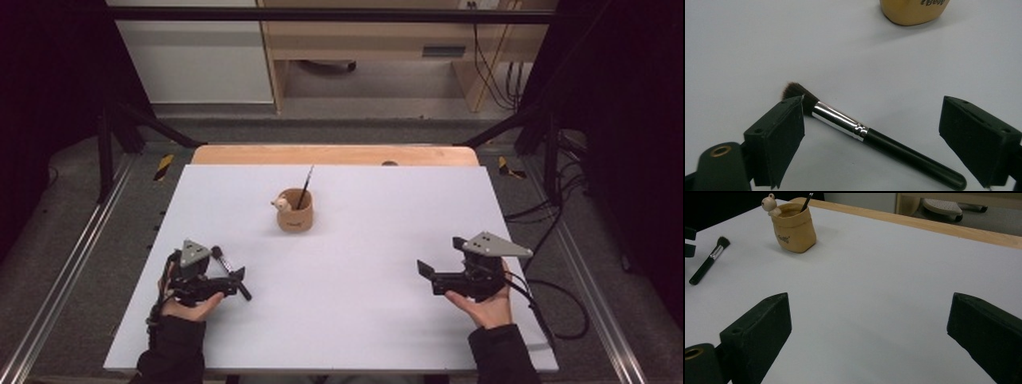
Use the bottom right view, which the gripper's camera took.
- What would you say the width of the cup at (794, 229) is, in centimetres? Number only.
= 7.5
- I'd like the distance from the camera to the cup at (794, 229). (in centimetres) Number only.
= 32.4
